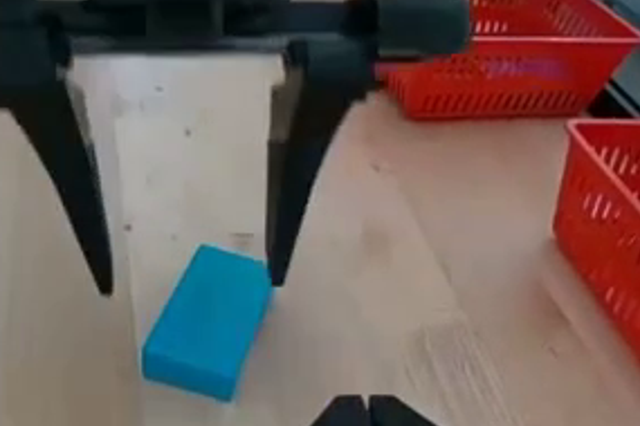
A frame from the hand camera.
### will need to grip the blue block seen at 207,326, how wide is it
Around 0.034 m

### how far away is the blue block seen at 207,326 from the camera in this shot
Around 0.268 m

